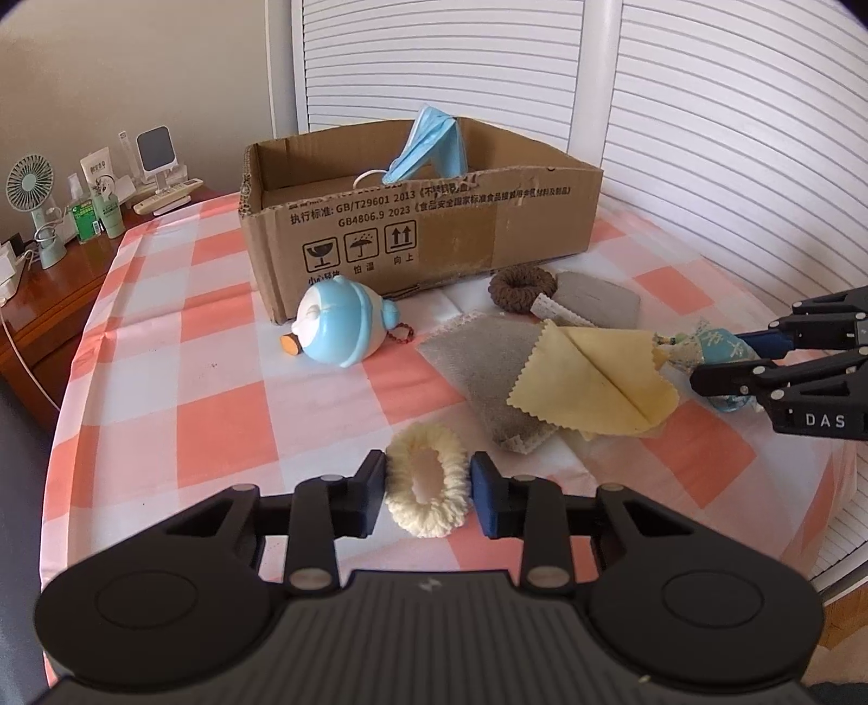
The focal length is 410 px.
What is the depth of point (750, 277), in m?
0.390
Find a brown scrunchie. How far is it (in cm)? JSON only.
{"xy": [522, 289], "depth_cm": 25.2}
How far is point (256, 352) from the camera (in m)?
0.230
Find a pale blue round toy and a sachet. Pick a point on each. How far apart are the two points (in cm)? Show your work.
Pale blue round toy: pixel (338, 326), depth ≈ 19.3 cm
Sachet: pixel (716, 347), depth ≈ 18.9 cm
Offset in the image plane ≈ 20.7 cm
Depth offset = 19.3 - 18.9 = 0.4 cm
Straight-line distance = √(offset in the image plane² + depth offset²) = √(20.7² + 0.4²) = 20.7 cm
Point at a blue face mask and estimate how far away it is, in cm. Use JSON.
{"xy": [428, 147], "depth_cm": 31.9}
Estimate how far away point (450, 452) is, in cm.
15.4
